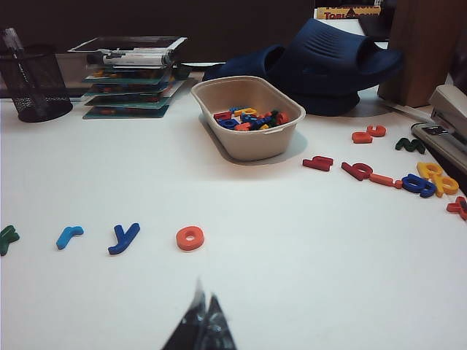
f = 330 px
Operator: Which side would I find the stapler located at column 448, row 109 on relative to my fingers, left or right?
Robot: right
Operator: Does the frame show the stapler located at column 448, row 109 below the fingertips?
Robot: no
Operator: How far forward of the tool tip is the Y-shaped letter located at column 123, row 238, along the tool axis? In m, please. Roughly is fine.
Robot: 0.16m
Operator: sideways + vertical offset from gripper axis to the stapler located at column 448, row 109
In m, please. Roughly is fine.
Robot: 0.24m to the right / 0.05m down
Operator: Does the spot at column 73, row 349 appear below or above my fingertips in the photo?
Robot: below
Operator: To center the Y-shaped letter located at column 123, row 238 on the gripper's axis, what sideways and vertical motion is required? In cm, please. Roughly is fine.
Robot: 10cm to the left / 12cm down
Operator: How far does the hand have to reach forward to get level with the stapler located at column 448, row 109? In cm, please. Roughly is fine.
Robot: 31cm
